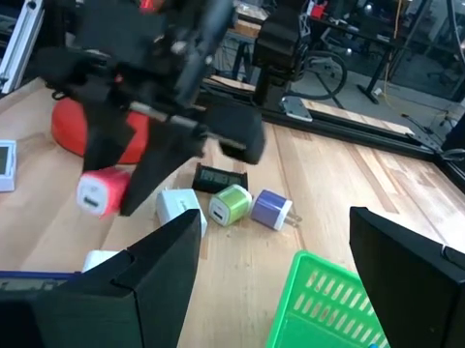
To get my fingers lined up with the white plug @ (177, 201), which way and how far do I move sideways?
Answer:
Left 80 millimetres
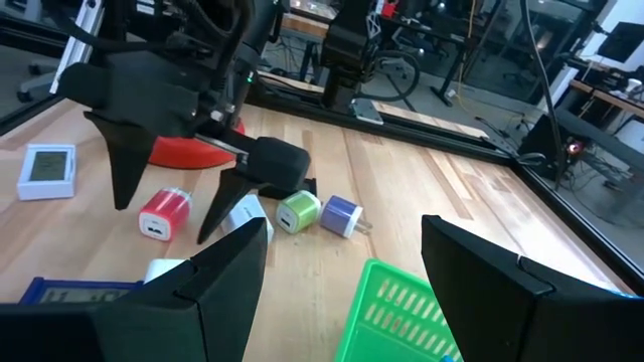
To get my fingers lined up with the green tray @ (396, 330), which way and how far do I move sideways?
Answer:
Right 47 millimetres
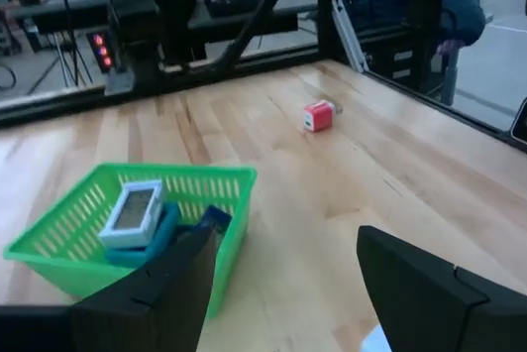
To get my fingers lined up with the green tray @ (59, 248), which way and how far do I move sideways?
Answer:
Left 162 millimetres
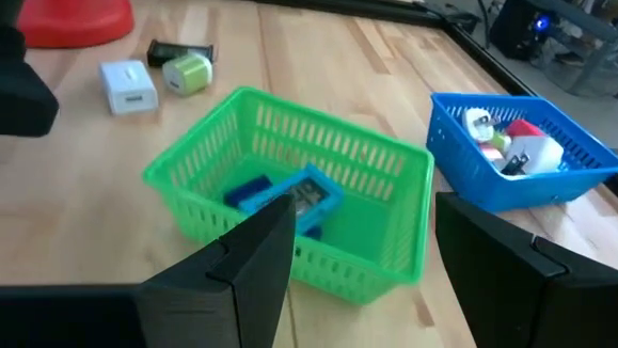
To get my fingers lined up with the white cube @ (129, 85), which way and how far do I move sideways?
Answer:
Left 186 millimetres
